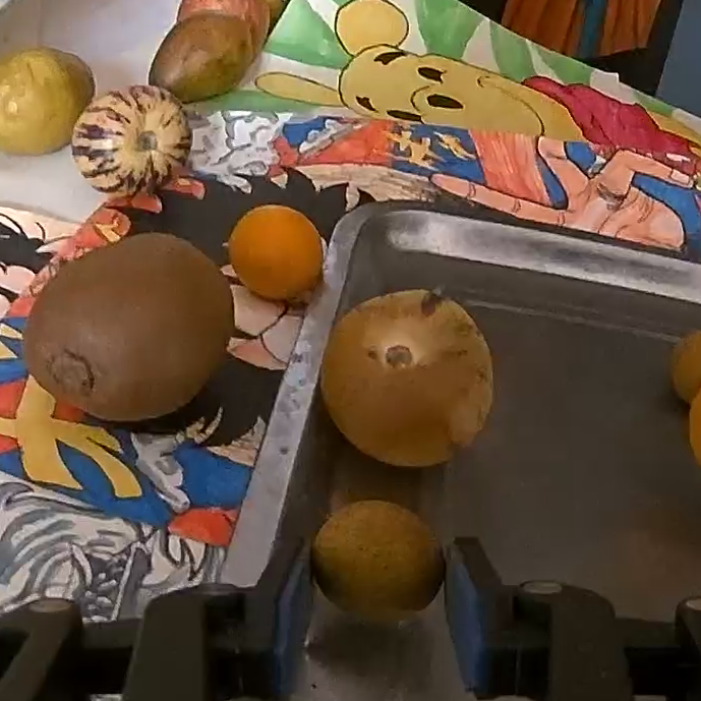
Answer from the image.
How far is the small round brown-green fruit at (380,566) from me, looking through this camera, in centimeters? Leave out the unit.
14.1
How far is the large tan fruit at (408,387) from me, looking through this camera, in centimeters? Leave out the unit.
20.2
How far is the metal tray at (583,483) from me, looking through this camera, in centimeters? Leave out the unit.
22.7
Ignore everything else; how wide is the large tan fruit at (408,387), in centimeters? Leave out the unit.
4.8
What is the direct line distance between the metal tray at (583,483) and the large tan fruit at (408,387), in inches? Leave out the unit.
2.7
